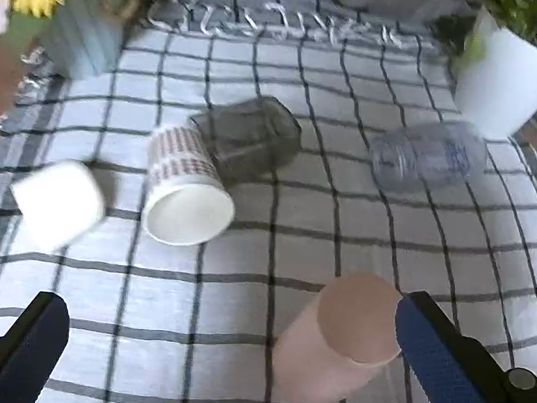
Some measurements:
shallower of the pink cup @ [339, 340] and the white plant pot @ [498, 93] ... pink cup
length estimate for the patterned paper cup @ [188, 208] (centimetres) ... 10.3
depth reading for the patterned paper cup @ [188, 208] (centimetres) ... 31.0
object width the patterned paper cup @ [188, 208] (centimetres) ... 6.1
